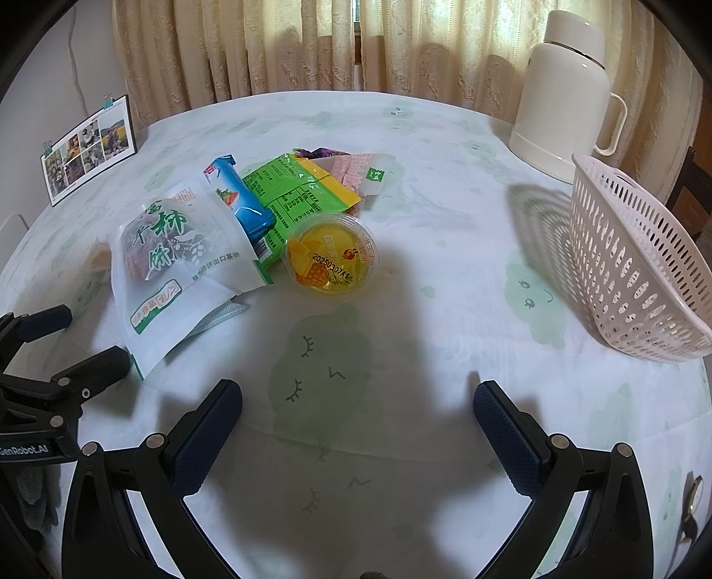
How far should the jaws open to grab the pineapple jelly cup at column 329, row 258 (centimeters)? 4.2cm
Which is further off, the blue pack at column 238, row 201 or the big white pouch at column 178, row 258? the blue pack
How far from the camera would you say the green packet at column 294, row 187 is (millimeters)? 156mm
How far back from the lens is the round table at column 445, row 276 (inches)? 6.0in
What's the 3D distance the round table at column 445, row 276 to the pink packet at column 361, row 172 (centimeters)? 8.3cm
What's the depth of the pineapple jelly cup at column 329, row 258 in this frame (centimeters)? 12.8cm
